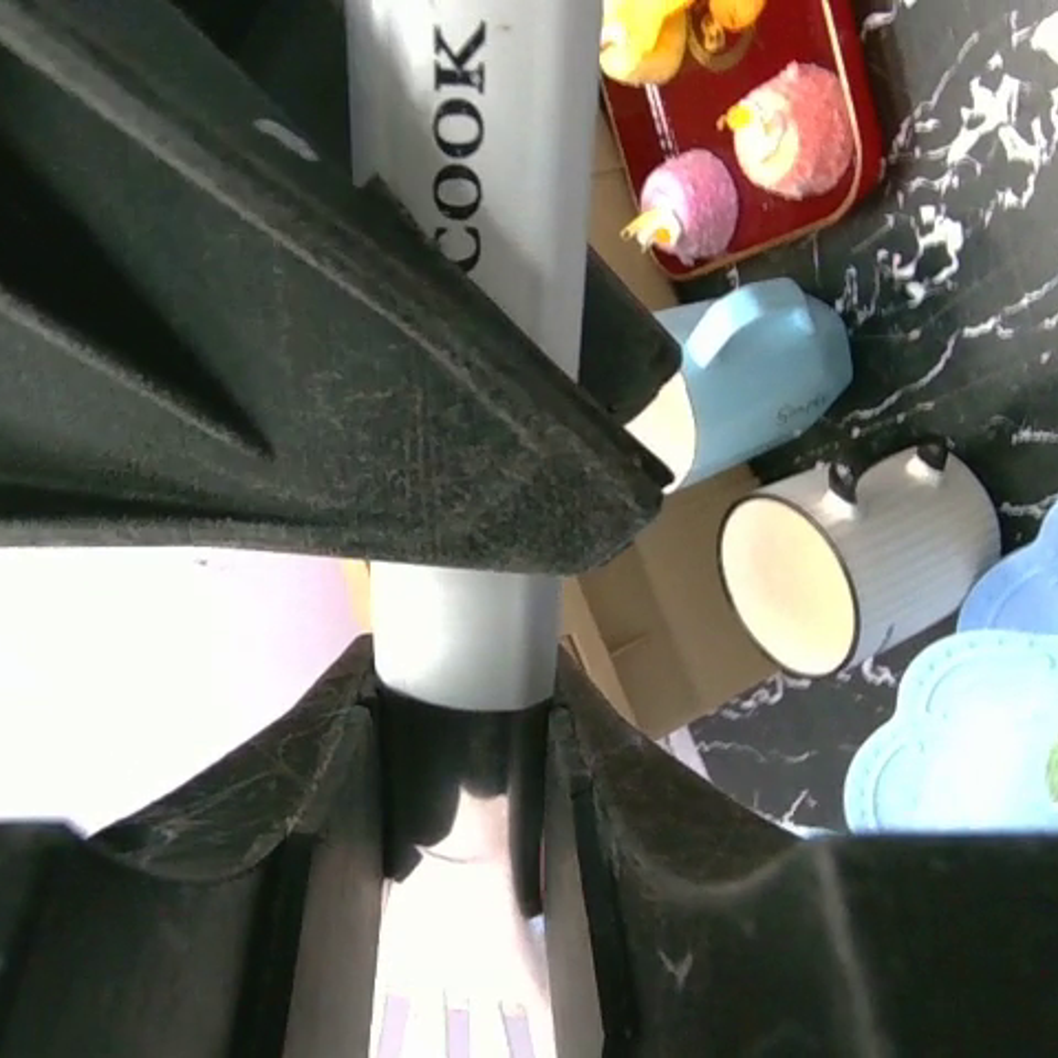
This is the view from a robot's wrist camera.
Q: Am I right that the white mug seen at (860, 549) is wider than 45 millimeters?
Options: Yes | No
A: Yes
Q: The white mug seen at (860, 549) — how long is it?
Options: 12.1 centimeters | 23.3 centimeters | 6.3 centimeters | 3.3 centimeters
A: 12.1 centimeters
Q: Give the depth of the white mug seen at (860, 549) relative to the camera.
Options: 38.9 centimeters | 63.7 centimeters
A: 38.9 centimeters
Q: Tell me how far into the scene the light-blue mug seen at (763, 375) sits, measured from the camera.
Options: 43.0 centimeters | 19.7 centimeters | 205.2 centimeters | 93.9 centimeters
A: 43.0 centimeters
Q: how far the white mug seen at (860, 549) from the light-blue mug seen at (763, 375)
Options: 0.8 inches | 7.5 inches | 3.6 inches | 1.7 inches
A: 3.6 inches
